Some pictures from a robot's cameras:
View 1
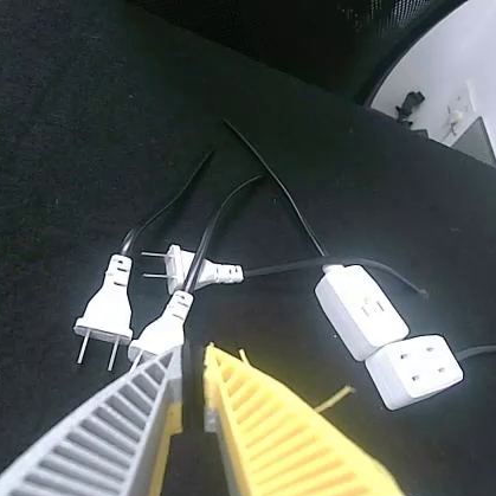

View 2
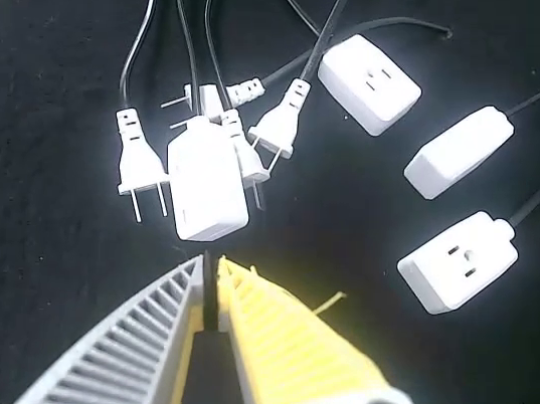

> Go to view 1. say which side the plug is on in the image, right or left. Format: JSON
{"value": "right"}
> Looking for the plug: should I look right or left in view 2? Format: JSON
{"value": "right"}
